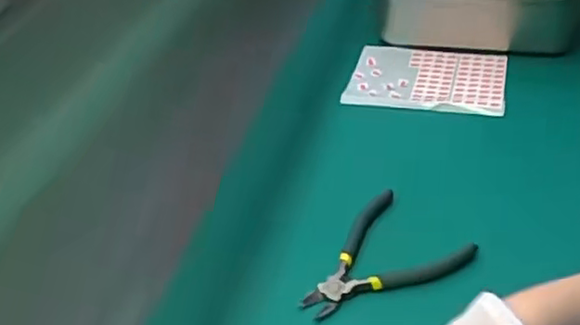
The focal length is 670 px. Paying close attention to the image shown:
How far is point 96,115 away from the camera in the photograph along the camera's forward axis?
0.757 metres

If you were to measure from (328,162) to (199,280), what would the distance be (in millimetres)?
245

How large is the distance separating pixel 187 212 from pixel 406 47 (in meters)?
0.326

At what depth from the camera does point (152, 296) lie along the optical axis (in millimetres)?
871

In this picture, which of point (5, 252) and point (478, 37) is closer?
point (478, 37)

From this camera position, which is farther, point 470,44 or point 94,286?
point 94,286

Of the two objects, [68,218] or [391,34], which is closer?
[391,34]

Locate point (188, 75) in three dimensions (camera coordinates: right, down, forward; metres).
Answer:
(-0.111, -0.098, 0.792)

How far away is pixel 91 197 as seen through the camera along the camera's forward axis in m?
0.814

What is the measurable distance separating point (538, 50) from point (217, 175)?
1.275 feet

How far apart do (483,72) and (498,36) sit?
1.65 inches

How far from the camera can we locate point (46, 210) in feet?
2.675

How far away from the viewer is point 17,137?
76.0 centimetres

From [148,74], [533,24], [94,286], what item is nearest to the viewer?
[533,24]

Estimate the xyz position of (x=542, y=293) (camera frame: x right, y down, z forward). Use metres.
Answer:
(0.127, 0.066, 0.322)

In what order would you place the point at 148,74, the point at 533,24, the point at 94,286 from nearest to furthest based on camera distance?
1. the point at 533,24
2. the point at 148,74
3. the point at 94,286

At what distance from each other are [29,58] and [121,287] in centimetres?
30.0

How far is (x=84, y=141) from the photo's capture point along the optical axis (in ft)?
2.533

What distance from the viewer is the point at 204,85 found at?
0.798 m

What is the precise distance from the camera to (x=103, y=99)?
75.3cm

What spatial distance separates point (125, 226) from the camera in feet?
2.738

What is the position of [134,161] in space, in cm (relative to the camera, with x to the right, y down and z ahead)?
(-17.0, 0.0, 79.1)

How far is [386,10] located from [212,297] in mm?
425
